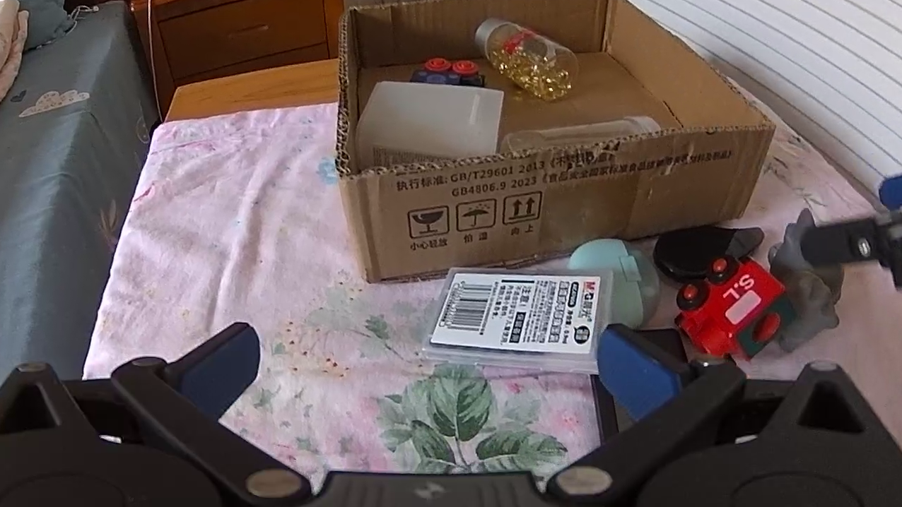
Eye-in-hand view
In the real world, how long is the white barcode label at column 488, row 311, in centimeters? 7.5 cm, roughly.
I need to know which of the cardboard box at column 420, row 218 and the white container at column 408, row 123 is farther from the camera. Looks like the white container.
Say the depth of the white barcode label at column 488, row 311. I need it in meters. 0.250 m.
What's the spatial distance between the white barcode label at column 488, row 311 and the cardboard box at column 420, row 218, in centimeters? I'd say 5.6 cm.
